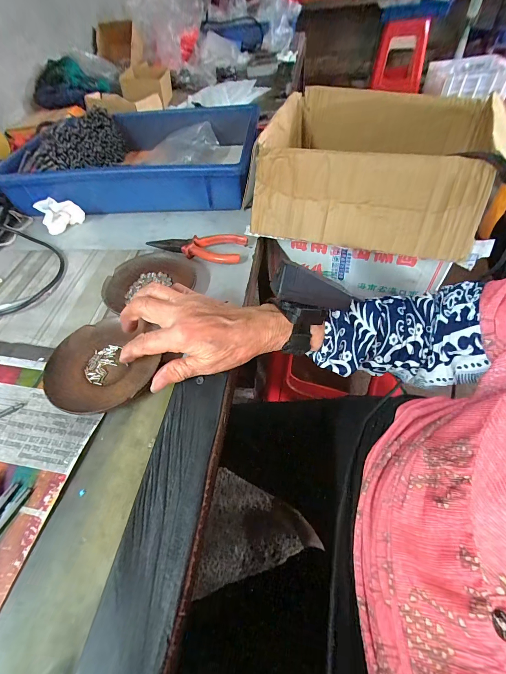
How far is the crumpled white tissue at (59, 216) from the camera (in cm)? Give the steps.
Edge pixels: (43, 224), (79, 206)
Physical span: about 6.7 cm
Apparent span = sqrt((79 - 43)^2 + (224 - 206)^2) = 40 px
Focal length: about 300 px
Depth = focal length * physical span / apparent span = 300 * 6.7 / 40 = 50.2 cm
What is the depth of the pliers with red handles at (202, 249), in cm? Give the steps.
Edge pixels: (146, 243), (248, 243)
Physical span: about 14.6 cm
Apparent span = 248 - 146 = 102 px
Depth = focal length * physical span / apparent span = 300 * 14.6 / 102 = 42.9 cm
